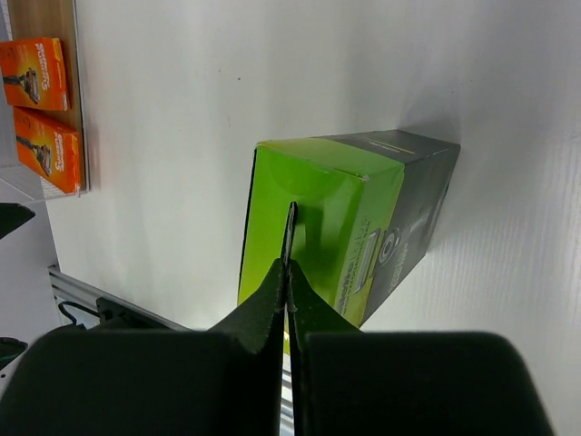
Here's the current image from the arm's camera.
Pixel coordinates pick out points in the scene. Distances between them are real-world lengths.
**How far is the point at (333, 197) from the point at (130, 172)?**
approximately 46.8 centimeters

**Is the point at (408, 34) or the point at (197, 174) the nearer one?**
the point at (408, 34)

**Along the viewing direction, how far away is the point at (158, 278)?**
approximately 55.1 centimeters

